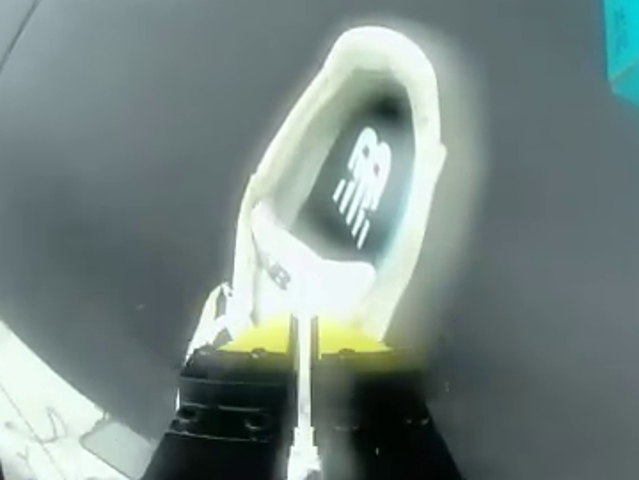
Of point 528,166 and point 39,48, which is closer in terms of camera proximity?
point 528,166

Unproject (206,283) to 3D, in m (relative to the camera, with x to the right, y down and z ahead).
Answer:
(-0.077, 0.032, 0.251)

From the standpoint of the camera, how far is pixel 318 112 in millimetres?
168

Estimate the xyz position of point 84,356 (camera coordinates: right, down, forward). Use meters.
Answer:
(-0.193, 0.107, 0.261)

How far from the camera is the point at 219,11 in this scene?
0.852 feet

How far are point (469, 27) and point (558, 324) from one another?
23.1cm

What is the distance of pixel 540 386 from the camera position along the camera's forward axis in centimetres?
22.3

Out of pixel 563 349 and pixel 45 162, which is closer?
pixel 563 349

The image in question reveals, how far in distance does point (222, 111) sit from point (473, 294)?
0.217 metres

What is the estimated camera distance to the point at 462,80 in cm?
23.8

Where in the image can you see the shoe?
(419, 127)

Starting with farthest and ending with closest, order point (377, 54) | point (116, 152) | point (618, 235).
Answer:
point (116, 152), point (618, 235), point (377, 54)

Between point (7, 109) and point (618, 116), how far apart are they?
1.940ft

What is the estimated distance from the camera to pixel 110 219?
0.859ft

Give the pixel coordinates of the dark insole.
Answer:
(362, 180)

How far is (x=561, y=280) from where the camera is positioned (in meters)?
0.225

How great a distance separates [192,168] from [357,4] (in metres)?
0.179

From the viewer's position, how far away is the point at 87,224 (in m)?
0.264

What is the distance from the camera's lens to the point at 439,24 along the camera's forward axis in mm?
241
